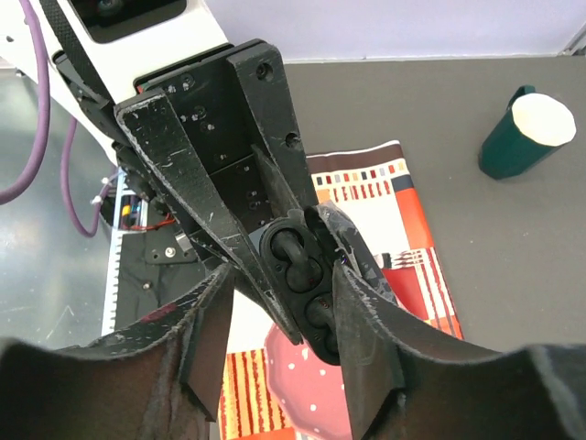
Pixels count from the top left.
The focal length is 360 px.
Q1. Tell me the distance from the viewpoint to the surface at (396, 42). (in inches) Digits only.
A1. 26

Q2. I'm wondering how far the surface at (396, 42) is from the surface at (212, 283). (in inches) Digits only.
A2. 27

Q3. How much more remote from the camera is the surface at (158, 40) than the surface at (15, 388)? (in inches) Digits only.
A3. 5

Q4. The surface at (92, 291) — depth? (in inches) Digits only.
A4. 18

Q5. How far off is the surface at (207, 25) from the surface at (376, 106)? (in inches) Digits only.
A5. 19

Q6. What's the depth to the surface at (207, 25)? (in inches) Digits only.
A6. 6

